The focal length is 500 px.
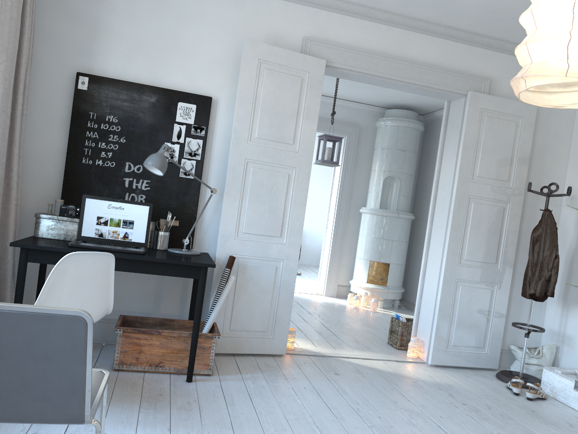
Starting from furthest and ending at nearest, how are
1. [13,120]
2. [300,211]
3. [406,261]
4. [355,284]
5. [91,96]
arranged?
[406,261], [355,284], [300,211], [91,96], [13,120]

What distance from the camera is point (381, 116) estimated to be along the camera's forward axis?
7.32 meters

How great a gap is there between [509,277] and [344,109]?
3.69 metres

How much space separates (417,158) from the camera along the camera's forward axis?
7004 millimetres

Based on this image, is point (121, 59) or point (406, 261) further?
point (406, 261)

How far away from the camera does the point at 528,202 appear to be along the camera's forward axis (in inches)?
176

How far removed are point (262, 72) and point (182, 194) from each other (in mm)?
1086

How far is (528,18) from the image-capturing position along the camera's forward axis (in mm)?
1476

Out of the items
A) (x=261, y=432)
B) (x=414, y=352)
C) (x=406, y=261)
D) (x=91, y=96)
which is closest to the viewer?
(x=261, y=432)

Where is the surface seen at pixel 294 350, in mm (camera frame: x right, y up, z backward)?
(44, -1026, -4132)

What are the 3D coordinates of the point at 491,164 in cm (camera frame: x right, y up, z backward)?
(173, 52, -427)

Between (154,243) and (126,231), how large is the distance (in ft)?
0.72

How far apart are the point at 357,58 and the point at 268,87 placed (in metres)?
0.80

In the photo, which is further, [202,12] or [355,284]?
[355,284]

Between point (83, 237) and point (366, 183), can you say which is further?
point (366, 183)

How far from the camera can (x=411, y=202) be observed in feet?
23.1

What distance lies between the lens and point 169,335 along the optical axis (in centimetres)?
322

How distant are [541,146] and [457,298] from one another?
157cm

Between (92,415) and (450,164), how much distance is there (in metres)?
3.64

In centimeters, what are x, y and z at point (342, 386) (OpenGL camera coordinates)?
(37, -110, -346)

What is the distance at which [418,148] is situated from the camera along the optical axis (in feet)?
22.9

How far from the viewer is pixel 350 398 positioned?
324cm

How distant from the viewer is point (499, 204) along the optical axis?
432 centimetres
